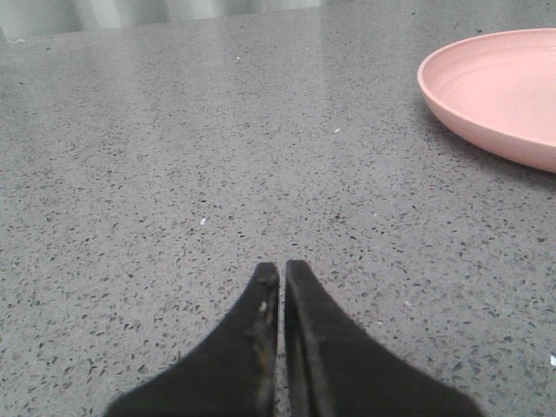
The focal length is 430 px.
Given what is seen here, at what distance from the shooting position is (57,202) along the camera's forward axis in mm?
249

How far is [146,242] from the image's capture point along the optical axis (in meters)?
0.211

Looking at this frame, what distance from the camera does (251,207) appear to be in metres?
0.228

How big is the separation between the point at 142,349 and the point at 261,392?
11.9 centimetres

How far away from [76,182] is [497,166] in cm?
24.8

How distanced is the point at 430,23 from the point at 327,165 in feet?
1.080

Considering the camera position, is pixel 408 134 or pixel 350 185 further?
pixel 408 134

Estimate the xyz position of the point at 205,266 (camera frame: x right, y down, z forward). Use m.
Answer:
(-0.033, 0.034, 0.194)

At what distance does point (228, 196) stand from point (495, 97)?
203 mm

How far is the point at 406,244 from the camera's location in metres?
0.194

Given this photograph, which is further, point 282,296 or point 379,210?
point 379,210

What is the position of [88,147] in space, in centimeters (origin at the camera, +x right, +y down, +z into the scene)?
(-13.5, -3.1, 30.6)

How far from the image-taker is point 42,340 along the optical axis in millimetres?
168

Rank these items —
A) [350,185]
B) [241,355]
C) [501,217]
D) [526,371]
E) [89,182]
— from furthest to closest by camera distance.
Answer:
[89,182], [350,185], [501,217], [526,371], [241,355]

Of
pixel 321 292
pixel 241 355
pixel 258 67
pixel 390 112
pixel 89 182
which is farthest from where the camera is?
pixel 258 67

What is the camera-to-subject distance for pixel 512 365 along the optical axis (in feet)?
0.467

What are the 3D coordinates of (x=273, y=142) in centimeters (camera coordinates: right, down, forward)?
(-0.4, -3.3, 28.9)

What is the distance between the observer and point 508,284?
0.171 m

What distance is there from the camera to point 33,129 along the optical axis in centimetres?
34.2

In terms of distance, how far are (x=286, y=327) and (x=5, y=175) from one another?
257 mm

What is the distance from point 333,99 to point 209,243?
183 mm

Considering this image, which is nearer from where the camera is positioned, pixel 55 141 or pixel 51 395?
pixel 51 395

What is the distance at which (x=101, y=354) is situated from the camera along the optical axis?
160mm
